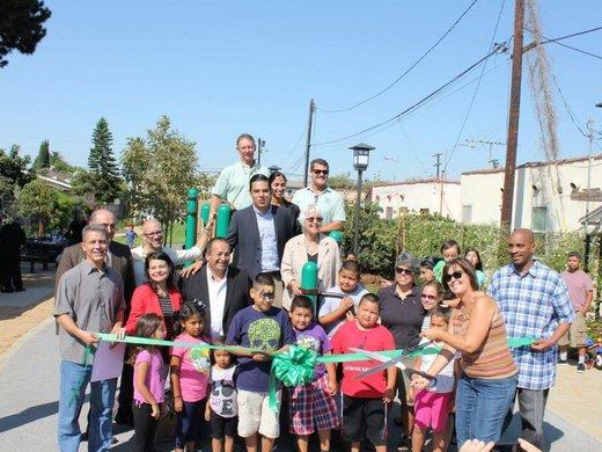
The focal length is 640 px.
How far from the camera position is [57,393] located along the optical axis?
7.31 meters

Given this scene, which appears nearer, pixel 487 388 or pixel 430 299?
pixel 487 388

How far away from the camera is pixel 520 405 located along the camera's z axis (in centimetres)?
522

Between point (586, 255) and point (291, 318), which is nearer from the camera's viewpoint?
point (291, 318)

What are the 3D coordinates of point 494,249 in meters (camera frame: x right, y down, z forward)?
(4.42, 0.54, 14.52)

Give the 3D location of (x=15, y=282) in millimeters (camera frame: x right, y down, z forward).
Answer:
(-7442, 1464, 16788)

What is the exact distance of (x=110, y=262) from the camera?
17.2 ft

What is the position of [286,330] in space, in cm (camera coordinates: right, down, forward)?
(-12, 84, 511)

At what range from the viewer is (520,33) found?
1491 cm

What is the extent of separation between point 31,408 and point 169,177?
2128cm

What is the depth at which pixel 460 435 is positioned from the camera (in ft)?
14.6

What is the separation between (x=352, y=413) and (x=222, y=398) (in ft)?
3.62

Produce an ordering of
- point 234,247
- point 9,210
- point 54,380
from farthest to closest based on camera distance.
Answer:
point 9,210 > point 54,380 > point 234,247

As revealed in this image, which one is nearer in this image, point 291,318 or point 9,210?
point 291,318

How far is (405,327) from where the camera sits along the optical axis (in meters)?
5.78

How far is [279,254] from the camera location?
6.04 m

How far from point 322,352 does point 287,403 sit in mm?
690

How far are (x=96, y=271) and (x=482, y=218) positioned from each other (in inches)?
724

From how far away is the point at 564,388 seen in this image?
8.59 metres

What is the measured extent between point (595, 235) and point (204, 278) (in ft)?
26.2

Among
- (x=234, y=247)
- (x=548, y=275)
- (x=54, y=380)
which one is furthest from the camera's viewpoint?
(x=54, y=380)

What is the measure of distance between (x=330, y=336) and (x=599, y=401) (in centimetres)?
435

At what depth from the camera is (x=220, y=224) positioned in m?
6.20
